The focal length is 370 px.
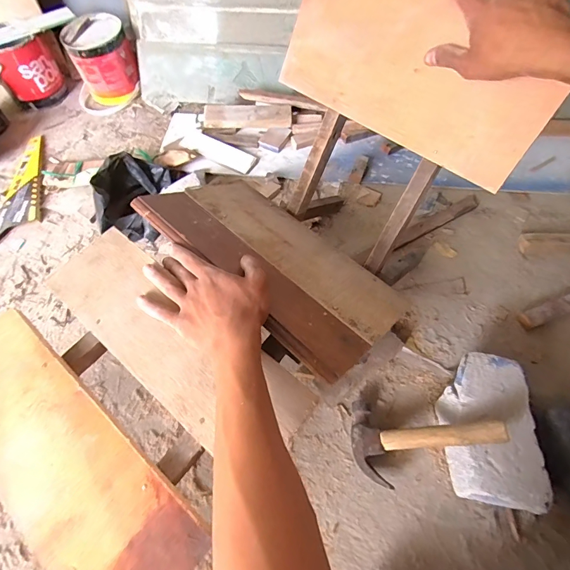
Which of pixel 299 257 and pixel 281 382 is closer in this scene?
pixel 281 382

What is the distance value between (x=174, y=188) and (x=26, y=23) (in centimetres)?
59.0

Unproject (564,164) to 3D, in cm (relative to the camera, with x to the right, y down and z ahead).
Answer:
(69.4, -29.8, 90.7)

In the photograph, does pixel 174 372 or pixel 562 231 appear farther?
pixel 562 231

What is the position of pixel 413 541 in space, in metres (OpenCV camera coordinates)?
(0.185, 0.369, 0.527)

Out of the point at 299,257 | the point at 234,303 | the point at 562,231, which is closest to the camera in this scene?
the point at 234,303

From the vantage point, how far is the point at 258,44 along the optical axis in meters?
0.928

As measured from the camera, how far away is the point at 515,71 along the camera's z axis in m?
0.369

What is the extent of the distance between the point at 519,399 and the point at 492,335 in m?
0.162

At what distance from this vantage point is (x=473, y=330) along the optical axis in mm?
689

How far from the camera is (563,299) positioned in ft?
2.313

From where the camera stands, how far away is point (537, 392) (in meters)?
0.620

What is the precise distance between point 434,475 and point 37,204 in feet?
3.148

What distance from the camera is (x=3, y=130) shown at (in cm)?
93.5

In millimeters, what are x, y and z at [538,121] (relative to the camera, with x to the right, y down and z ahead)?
(279, -180, 401)

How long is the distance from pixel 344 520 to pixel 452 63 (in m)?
0.616

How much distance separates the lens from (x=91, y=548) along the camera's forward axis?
0.326 m

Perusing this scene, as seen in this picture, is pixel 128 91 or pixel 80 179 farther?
pixel 128 91

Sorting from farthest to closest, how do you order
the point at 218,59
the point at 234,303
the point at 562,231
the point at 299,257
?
the point at 218,59, the point at 562,231, the point at 299,257, the point at 234,303

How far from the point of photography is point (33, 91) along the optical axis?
0.951 metres

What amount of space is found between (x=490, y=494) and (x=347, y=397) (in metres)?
0.235

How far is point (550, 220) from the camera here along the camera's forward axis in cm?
83.4

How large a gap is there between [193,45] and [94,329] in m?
0.814
